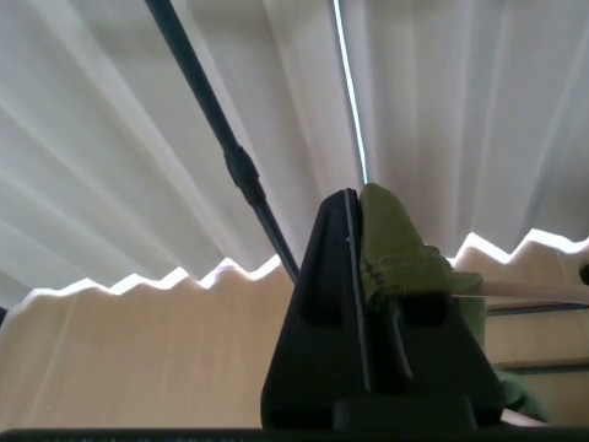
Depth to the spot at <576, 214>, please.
Roughly 101.0 cm
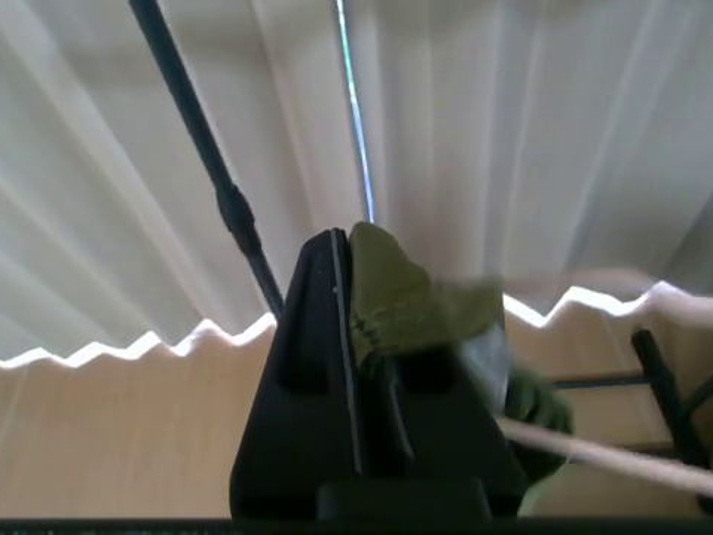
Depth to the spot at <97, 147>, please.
Roughly 76.3 cm
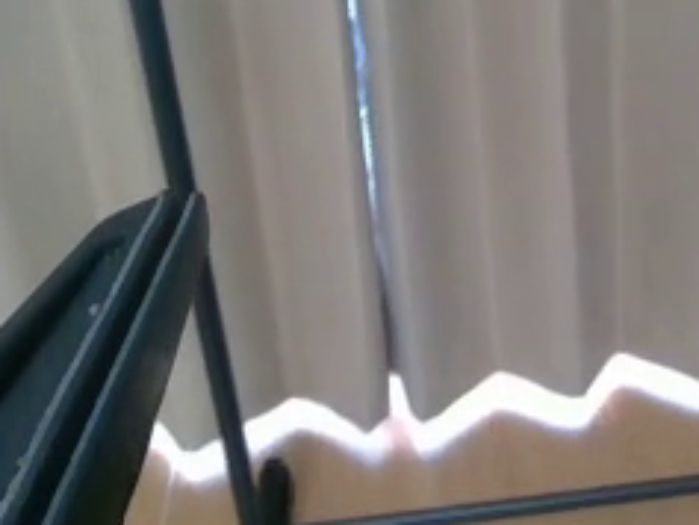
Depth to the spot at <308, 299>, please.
Roughly 114.7 cm
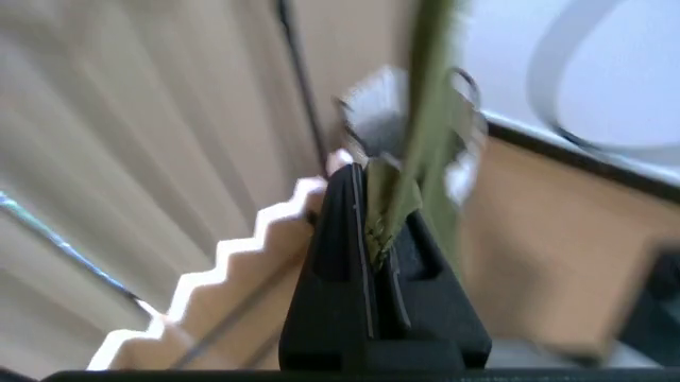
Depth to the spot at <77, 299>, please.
Roughly 91.1 cm
